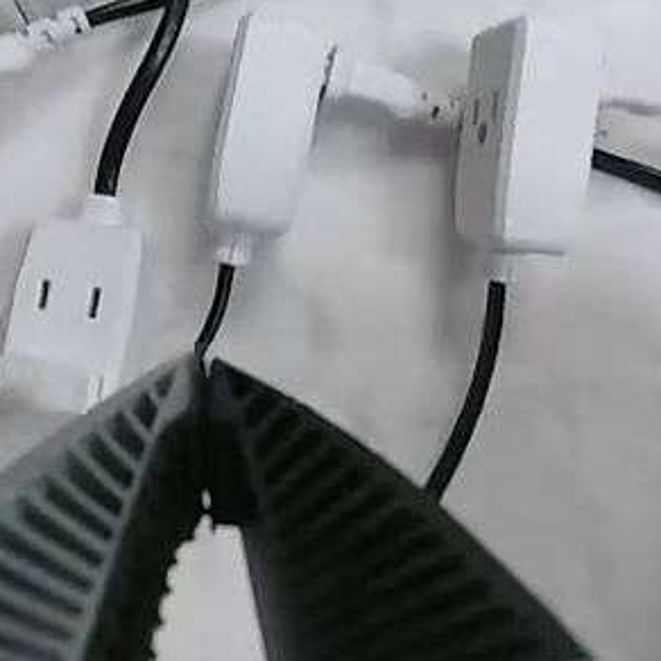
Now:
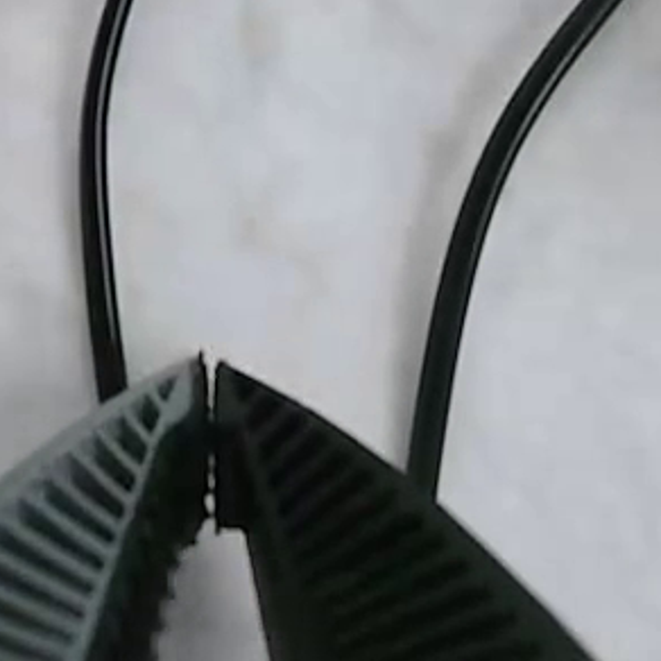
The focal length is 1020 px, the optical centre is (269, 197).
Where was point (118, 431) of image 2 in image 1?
on the gripper
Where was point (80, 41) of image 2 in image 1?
hidden
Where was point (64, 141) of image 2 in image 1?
hidden
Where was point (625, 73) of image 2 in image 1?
hidden
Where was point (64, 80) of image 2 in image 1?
hidden
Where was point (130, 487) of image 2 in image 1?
on the gripper
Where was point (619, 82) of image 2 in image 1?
hidden
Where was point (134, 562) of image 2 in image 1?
on the gripper
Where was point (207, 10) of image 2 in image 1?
hidden
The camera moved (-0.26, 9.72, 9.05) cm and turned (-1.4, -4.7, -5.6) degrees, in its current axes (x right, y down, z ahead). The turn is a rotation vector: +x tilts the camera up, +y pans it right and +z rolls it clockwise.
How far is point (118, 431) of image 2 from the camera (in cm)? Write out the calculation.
In image 1: it moves with the camera, so can't triangulate
Estimated depth ~ 11.0 cm
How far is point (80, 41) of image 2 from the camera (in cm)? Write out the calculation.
In image 1: hidden, so can't triangulate
Estimated depth ~ 15.5 cm
